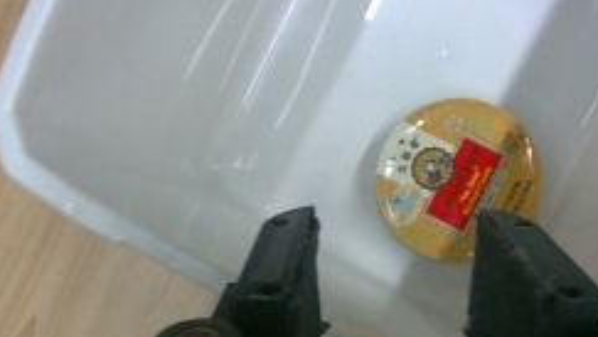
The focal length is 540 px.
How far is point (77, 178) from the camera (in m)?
0.15
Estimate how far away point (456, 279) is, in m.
0.25
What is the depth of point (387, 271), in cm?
25.5
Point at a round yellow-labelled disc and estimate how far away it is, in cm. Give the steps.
Pixel: (456, 178)
Opposite edges: (389, 225), (521, 126)
Size in the image = √((521 - 389)² + (225 - 126)²) = 165 px
True size ≈ 6.9 cm
Depth = focal length · true size / size in the image = 540 · 6.9 / 165 = 22.6 cm
